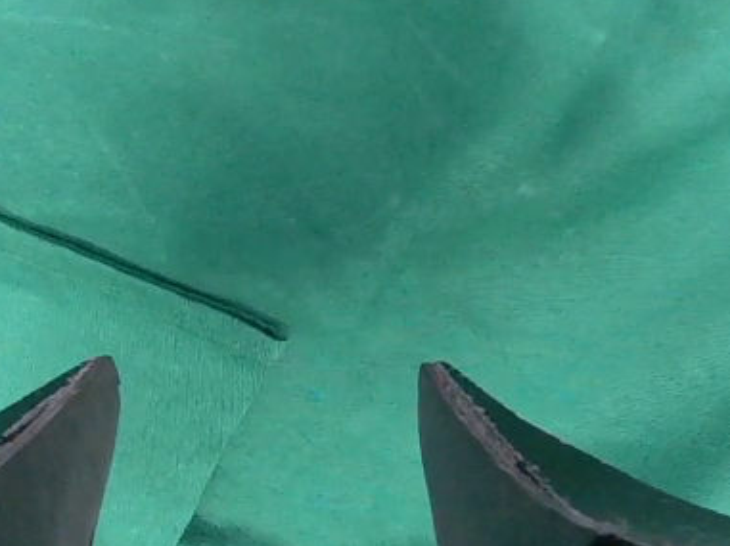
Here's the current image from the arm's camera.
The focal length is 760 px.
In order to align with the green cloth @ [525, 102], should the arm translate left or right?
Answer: Right.
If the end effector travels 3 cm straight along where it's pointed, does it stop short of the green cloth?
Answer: Yes.
